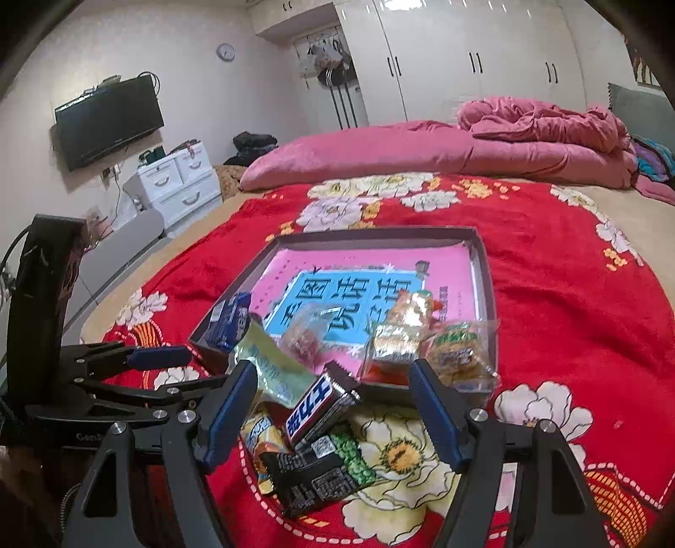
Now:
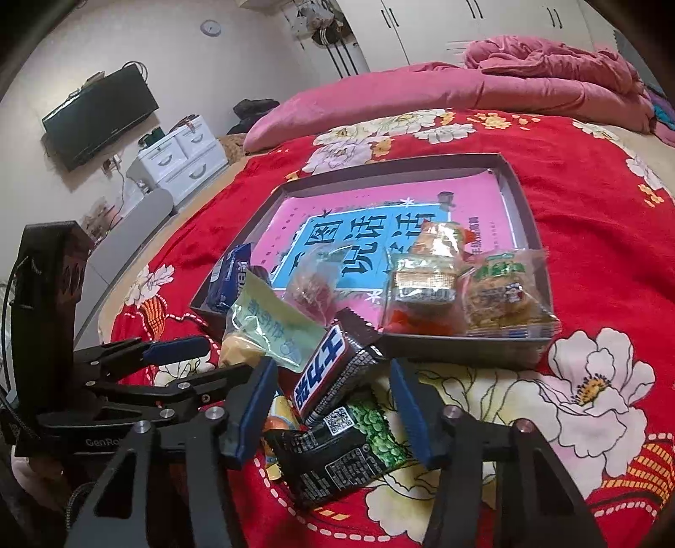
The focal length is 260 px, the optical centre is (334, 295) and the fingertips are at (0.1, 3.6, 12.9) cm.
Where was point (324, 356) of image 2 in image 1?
[314, 397]
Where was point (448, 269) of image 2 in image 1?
[415, 337]
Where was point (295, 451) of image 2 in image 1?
[288, 468]
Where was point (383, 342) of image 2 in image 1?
[361, 389]
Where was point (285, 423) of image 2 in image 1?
[277, 447]
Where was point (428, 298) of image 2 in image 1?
[397, 359]
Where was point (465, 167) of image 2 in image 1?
[442, 238]
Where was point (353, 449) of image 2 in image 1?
[334, 468]
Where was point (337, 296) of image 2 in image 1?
[323, 347]
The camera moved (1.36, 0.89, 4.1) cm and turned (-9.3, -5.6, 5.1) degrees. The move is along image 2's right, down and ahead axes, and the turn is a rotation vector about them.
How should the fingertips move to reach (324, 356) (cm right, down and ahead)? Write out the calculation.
Same point in image 1: (314, 397)
Lens distortion: small
Corrected for the turn = (314, 397) rotated by (9.3, 5.6, -5.1) degrees = (347, 351)
Disparity in x = 347 - 324 = 23 px
Pixels from centre = 347 - 334 = 13 px
Depth = (focal length * move right - pixels from centre * move ahead) / disparity = (260 * 1.36 - 13 * 4.1) / 23 = (353.6 - 53.3) / 23 = 300.3 / 23 = 13.1 cm
Right of the camera = (x - centre x) * depth / focal length = (324 - 334) * 13.1 / 260 = -0.5 cm
Down from the camera = (y - centre y) * depth / focal length = (356 - 295) * 13.1 / 260 = 3.1 cm
Offset = (right, down, depth) - fingertips = (-0.5, 3.1, 13.1) - (0.1, 3.6, 12.9) = (-0.6, -0.5, 0.2) cm
Between the fingers? yes
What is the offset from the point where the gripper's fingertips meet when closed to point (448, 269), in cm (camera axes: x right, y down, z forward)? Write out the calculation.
Same point in image 1: (415, 337)
Lens distortion: too large to triangulate
Estimated depth ~ 12.5 cm
Right of the camera ~ 5.9 cm
Down from the camera ~ -1.3 cm
Offset = (right, down, depth) - fingertips = (5.9, -1.3, 12.5) - (0.1, 3.6, 12.9) = (5.8, -4.9, -0.4) cm
Between the fingers? no
